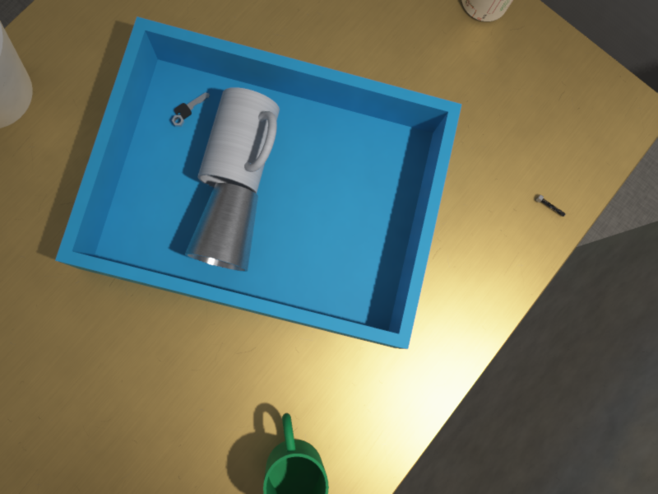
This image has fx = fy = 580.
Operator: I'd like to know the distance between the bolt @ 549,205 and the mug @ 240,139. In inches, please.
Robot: 16 inches
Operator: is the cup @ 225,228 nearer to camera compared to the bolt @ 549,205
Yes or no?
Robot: Yes
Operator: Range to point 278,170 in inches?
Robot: 29 inches
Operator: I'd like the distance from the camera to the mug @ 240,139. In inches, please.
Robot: 26 inches
